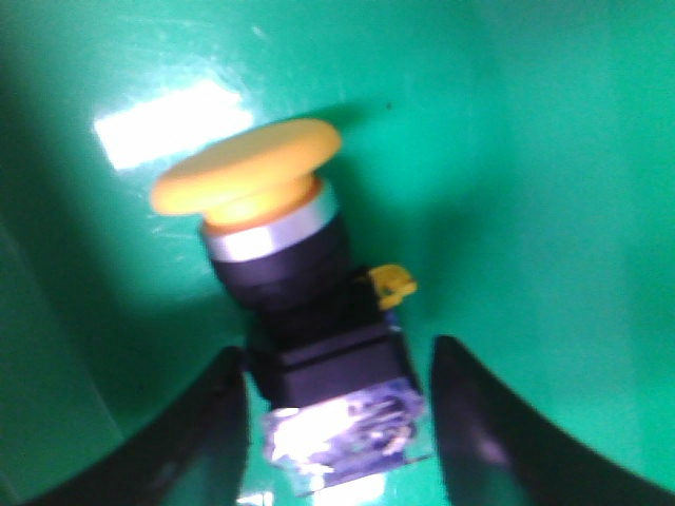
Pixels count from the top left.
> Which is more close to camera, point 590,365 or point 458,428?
Point 458,428 sits closer.
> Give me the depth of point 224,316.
Around 12.4 cm.
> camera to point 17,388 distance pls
Somewhere near 11.1 cm.
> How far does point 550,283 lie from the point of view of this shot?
Roughly 13.0 cm.
